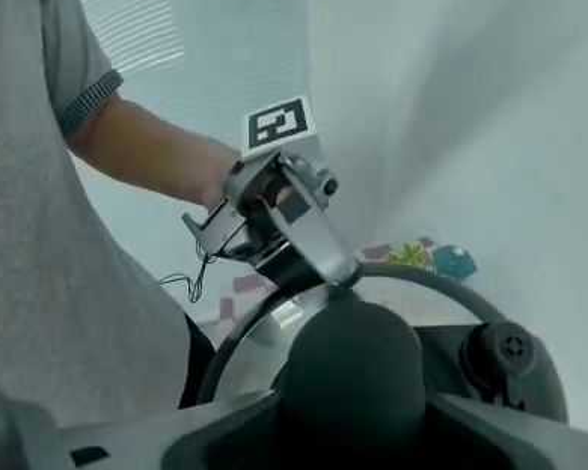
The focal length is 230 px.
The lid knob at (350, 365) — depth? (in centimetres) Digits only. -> 8.3
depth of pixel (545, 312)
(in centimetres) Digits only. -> 21.9
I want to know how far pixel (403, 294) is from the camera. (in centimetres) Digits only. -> 13.4
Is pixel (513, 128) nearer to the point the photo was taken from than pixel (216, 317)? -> Yes
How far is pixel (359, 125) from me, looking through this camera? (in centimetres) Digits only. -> 78.9
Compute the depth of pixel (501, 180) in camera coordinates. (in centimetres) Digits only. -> 32.0
